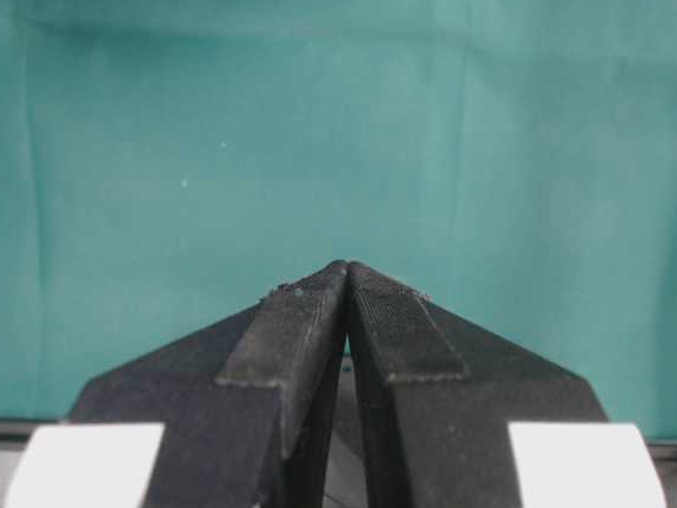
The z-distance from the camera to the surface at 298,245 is 17.8 inches.
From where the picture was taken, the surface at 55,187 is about 17.3 inches away.
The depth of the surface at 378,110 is 17.2 inches.
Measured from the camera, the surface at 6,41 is 16.6 inches away.
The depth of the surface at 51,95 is 16.9 inches.
